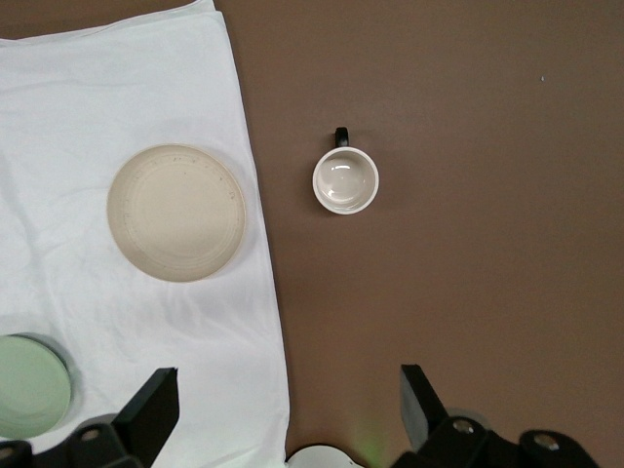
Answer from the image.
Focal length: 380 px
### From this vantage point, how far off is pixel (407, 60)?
about 23.2 inches

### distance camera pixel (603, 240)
about 25.2 inches

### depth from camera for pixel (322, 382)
about 27.2 inches

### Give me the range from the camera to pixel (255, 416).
about 27.4 inches

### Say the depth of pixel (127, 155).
about 24.0 inches

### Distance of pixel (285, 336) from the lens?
about 26.5 inches

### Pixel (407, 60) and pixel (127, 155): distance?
about 18.6 inches

